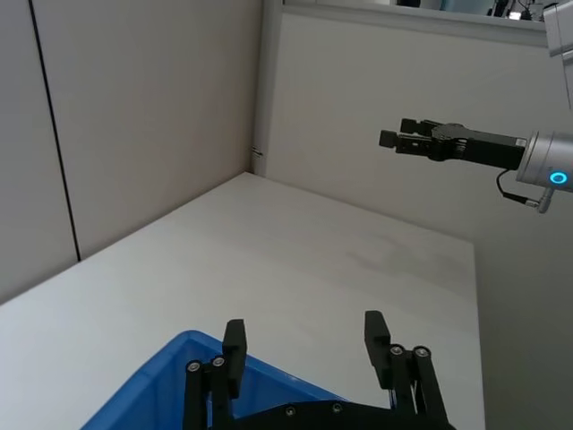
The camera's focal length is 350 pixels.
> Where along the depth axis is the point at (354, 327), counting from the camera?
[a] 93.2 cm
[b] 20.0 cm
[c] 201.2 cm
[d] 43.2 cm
d
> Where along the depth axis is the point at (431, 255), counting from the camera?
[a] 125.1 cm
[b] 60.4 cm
b
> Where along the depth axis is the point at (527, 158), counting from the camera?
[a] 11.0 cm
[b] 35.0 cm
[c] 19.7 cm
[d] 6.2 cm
b
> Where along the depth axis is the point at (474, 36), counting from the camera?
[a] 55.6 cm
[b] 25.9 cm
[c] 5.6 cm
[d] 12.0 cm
a
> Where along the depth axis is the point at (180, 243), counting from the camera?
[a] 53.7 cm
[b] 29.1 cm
a
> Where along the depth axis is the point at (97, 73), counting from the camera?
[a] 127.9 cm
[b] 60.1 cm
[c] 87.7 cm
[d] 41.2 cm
d
